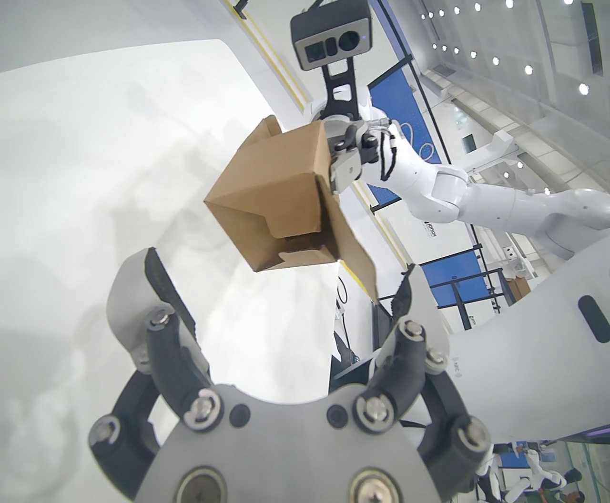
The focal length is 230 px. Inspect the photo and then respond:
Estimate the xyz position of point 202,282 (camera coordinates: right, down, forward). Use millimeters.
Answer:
(-110, 33, 281)

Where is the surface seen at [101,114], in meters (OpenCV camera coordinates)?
(-0.216, -0.161, 0.243)

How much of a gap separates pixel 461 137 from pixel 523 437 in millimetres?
6346

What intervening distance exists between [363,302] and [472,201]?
182.1cm

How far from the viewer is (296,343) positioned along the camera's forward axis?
0.389 metres

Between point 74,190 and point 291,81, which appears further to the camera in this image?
point 291,81

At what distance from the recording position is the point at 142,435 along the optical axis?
0.216 ft

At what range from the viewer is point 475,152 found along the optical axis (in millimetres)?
4530

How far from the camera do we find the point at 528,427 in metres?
0.320

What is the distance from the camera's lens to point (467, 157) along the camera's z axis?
460.5 centimetres

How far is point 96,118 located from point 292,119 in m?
2.468

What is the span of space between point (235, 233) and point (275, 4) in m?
3.132

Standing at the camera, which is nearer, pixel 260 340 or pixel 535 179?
pixel 260 340

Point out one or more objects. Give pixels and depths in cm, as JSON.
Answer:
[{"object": "carton", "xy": [270, 199], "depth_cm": 14.0}]

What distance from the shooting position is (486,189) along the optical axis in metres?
0.446

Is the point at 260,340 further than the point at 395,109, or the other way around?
the point at 395,109

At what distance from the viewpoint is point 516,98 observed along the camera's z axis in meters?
4.113

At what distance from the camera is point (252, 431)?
0.173ft
